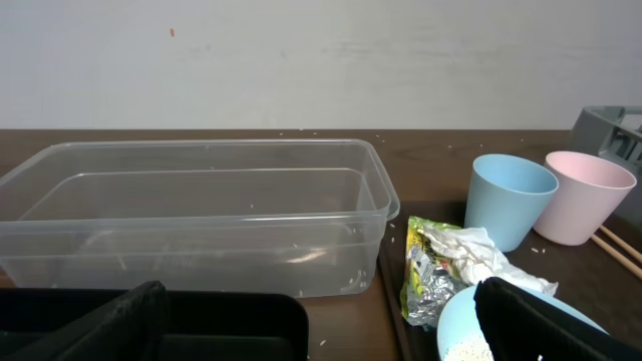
Q: Suppose the lens faces south horizontally: is the pink cup more to the east or west of the image centre?
A: west
Q: In standard image coordinates, is the x value of the pink cup greater than half the image width?
A: yes
